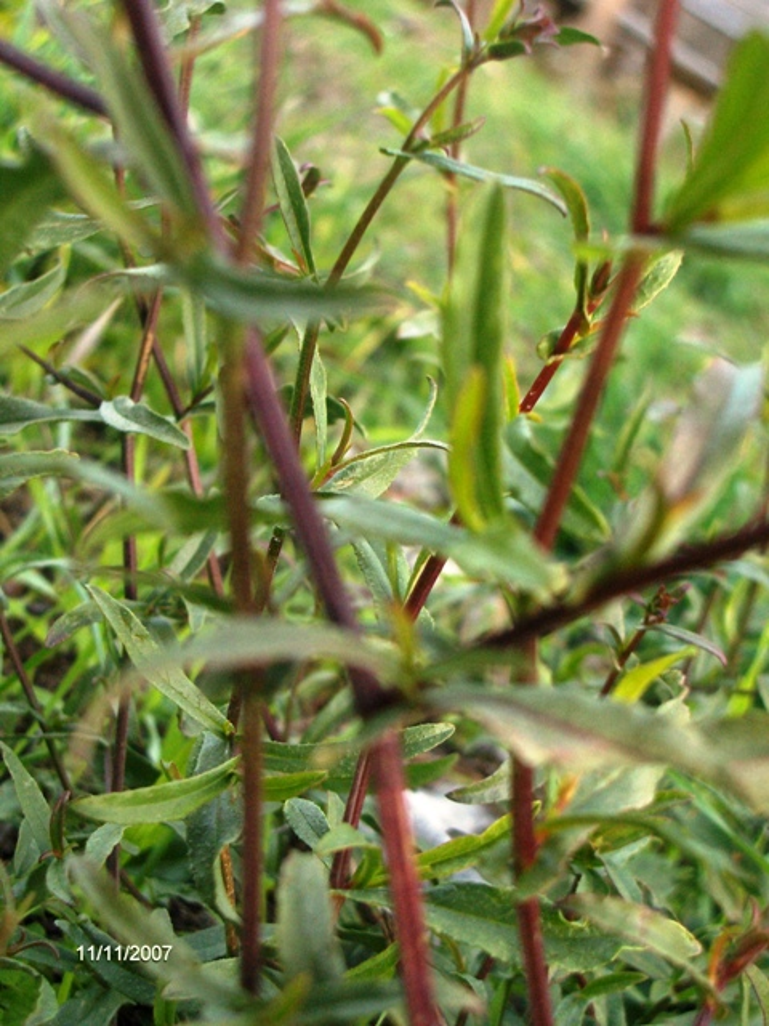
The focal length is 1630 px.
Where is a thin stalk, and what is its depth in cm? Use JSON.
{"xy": [569, 473], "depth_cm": 33.2}
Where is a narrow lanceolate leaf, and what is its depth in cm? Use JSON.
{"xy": [478, 369], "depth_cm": 32.6}
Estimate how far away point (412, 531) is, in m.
0.34
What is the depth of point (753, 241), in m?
0.32
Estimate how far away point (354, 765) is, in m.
0.46
